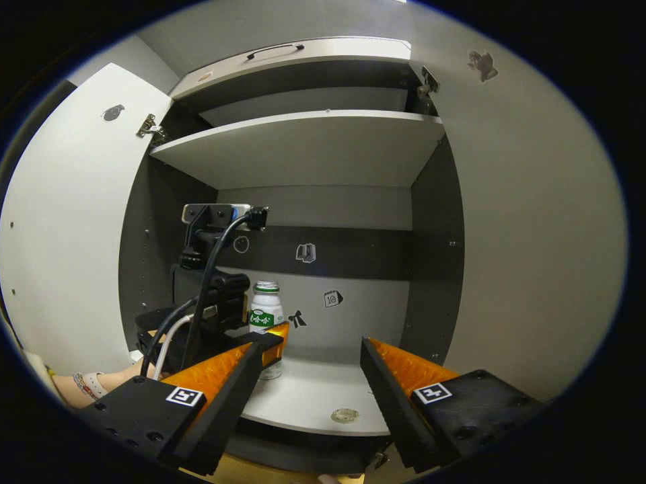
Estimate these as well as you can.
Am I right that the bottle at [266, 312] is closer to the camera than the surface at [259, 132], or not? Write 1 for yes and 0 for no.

0

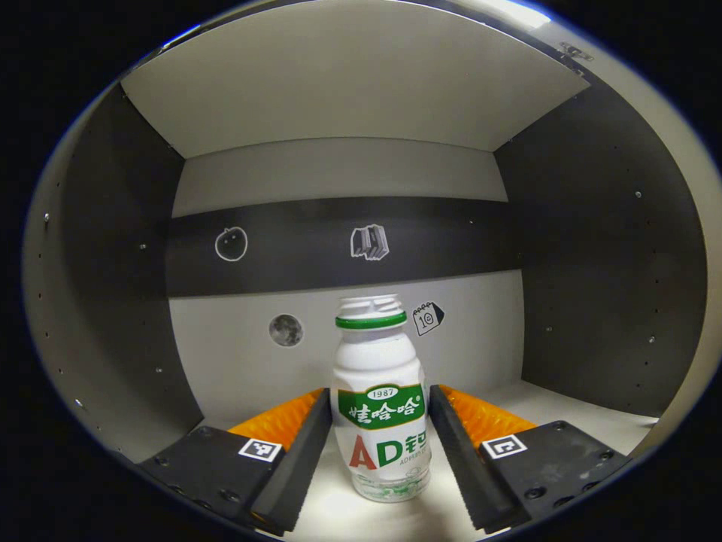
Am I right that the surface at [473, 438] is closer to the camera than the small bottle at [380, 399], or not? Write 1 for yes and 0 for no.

1

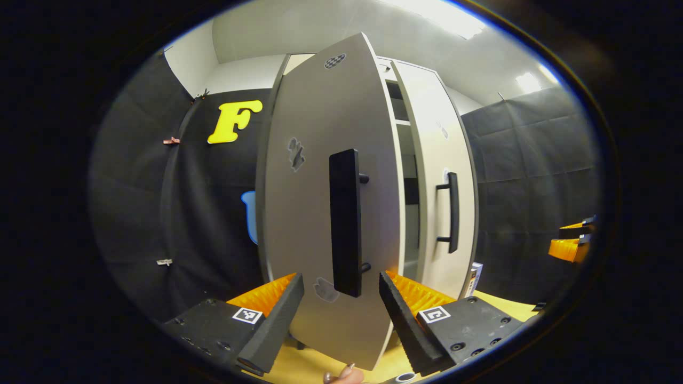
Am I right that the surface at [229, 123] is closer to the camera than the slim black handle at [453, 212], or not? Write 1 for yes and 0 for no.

0

